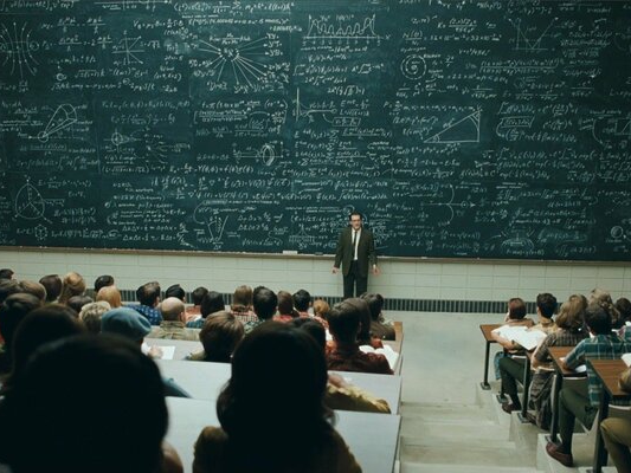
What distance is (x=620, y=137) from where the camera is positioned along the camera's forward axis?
25.6ft

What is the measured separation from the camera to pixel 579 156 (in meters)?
7.90

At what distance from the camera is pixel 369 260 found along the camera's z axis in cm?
821

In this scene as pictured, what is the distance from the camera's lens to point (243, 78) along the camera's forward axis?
26.3 ft

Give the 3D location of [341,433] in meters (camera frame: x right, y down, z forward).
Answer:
(0.09, 0.70, 2.32)

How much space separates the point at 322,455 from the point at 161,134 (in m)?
7.03

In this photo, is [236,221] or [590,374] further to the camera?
[236,221]

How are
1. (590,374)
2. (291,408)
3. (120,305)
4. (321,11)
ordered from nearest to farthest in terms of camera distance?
(291,408) < (590,374) < (120,305) < (321,11)

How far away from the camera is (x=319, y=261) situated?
8.43 metres

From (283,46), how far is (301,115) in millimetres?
846

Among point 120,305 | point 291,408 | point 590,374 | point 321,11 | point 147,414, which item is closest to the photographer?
point 147,414

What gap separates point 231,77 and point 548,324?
475 centimetres

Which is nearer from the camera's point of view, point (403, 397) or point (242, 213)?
point (403, 397)

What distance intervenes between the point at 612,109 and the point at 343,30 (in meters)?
3.32

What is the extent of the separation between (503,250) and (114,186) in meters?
5.06

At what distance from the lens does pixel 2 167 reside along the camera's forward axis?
853cm

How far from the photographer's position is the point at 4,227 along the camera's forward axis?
28.5 feet

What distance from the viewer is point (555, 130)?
7.86 metres

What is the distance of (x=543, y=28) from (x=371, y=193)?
2.78 meters

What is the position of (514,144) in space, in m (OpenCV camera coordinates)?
(2.42, -1.11, 7.94)

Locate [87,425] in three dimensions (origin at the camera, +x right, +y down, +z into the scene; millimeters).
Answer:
(-412, 341, 1168)

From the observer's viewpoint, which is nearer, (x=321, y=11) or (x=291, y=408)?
(x=291, y=408)

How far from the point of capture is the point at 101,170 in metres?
8.41
